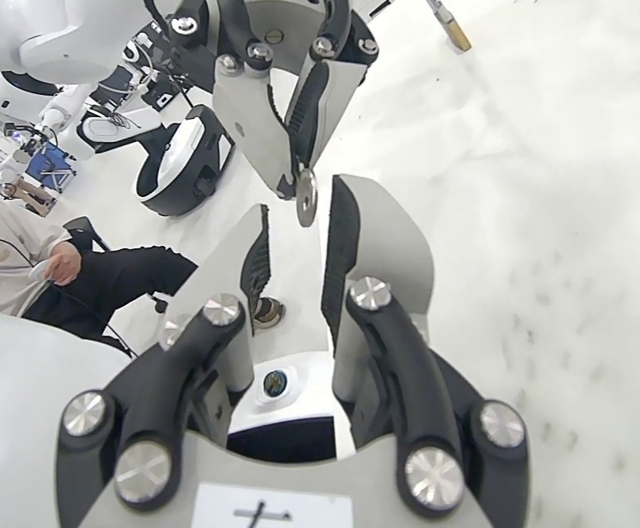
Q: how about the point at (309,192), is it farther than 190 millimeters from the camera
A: No
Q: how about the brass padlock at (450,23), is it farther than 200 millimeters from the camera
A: Yes
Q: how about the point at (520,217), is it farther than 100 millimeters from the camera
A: Yes
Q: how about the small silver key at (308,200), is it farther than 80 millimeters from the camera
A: Yes
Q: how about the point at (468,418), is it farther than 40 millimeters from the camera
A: Yes
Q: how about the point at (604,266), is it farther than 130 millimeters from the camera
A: Yes
